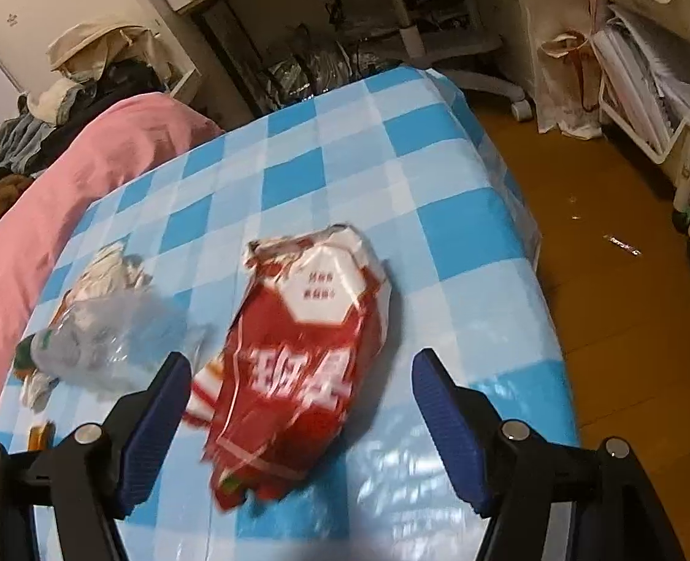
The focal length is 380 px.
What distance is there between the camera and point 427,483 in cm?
13.0

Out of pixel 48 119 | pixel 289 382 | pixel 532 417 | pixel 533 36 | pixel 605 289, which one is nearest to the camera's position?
pixel 532 417

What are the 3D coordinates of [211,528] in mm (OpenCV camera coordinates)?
(-60, 120, 145)

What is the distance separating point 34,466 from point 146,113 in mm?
750

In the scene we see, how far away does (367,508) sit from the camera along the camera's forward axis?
13.2 cm

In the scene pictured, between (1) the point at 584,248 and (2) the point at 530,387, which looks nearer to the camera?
(2) the point at 530,387

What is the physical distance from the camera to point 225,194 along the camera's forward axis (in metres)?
0.318

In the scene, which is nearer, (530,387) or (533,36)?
(530,387)

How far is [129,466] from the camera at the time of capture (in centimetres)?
6.2

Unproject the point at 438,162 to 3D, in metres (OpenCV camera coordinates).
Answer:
(0.064, -0.078, 0.239)

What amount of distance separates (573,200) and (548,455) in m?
0.790

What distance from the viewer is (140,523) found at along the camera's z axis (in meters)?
0.154

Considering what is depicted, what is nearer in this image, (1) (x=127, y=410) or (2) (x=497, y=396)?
(1) (x=127, y=410)

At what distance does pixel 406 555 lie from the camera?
11.4 cm

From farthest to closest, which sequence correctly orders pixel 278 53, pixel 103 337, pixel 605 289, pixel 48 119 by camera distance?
1. pixel 278 53
2. pixel 48 119
3. pixel 605 289
4. pixel 103 337

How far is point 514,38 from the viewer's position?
0.733 meters

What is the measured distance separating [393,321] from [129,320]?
5.51 inches

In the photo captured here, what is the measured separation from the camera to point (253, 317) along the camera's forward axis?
0.578 ft

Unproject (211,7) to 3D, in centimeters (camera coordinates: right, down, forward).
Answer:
(-48.0, -103.8, 109.3)

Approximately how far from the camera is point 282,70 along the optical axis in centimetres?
122.3

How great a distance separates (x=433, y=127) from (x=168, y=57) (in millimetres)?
984

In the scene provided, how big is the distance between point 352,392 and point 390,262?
3.28 inches

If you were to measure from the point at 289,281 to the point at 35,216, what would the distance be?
0.533 meters
